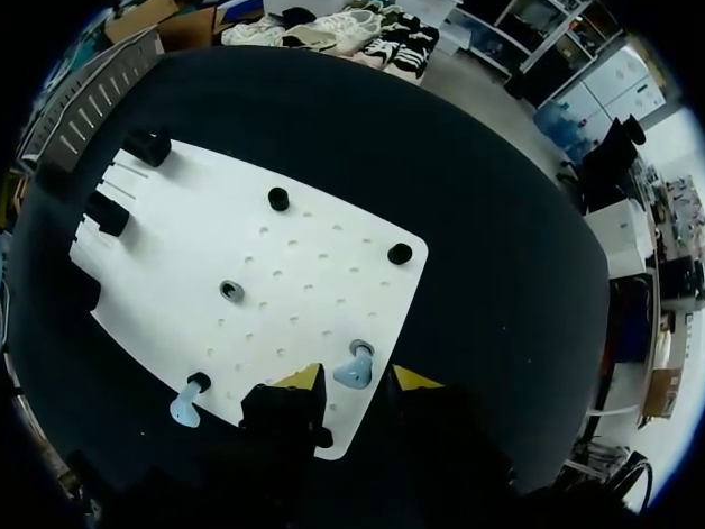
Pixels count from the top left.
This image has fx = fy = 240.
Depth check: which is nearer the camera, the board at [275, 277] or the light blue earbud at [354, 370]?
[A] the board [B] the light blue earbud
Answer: [B] the light blue earbud
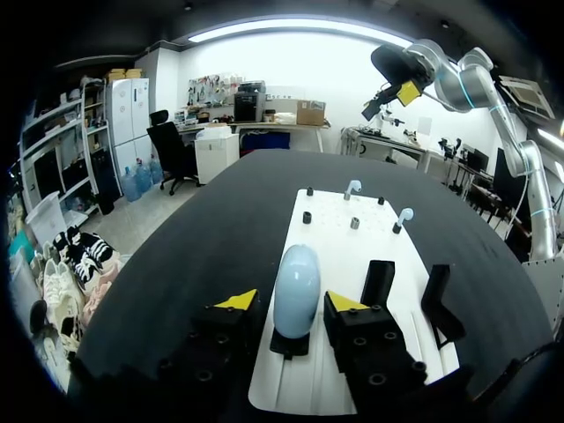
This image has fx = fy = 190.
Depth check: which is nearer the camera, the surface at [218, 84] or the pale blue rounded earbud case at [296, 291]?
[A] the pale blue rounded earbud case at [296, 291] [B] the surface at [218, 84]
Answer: [A] the pale blue rounded earbud case at [296, 291]
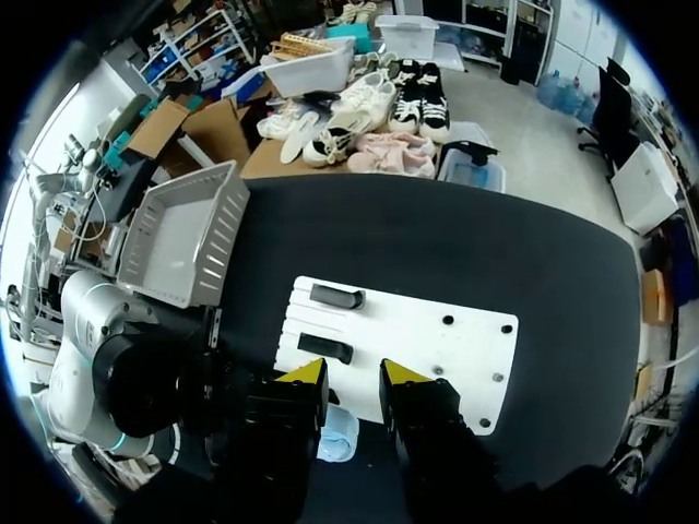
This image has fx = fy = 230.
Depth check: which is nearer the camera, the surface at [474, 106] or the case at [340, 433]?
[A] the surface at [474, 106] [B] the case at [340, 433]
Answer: [B] the case at [340, 433]
